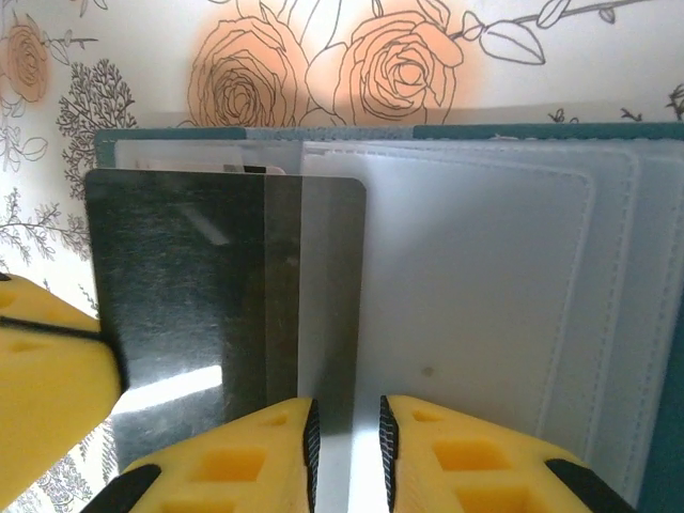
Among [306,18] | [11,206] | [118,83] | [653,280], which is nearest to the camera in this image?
[653,280]

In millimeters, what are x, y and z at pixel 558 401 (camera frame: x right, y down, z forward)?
(37, 25, 72)

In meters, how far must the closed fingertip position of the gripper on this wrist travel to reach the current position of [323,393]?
0.009

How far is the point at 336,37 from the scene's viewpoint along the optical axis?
3.47 inches

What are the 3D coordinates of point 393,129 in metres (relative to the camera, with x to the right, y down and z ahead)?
(0.010, -0.025, 0.084)

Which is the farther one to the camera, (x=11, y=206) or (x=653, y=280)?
(x=11, y=206)

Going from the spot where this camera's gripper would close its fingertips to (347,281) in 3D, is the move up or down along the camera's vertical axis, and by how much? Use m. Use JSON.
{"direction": "up", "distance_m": 0.030}

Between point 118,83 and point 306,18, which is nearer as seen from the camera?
point 306,18

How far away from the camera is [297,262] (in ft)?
0.30

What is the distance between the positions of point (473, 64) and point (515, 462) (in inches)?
2.66

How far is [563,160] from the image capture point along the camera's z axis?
0.07 meters

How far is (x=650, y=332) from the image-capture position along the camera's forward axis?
0.06m

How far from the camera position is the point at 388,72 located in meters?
0.08

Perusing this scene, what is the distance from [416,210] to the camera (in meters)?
0.08

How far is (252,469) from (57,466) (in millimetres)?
218

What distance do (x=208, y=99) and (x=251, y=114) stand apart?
15 millimetres

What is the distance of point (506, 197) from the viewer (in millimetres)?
71

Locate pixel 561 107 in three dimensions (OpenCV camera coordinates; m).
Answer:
(0.037, -0.025, 0.070)

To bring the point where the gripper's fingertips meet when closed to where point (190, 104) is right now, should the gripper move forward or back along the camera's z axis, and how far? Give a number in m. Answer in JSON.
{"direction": "forward", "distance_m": 0.020}

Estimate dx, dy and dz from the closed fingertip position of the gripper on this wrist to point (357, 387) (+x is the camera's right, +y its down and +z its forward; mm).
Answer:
(2, -5, 3)

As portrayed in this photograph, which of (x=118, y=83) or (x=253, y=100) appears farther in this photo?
(x=118, y=83)

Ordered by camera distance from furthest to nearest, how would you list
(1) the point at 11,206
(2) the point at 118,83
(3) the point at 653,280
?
(1) the point at 11,206 > (2) the point at 118,83 > (3) the point at 653,280

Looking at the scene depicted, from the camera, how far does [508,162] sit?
0.07 m

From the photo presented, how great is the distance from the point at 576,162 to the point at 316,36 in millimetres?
60

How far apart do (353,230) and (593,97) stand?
0.05 metres

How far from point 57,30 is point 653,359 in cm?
18.5

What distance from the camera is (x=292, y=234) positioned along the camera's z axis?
9.1cm
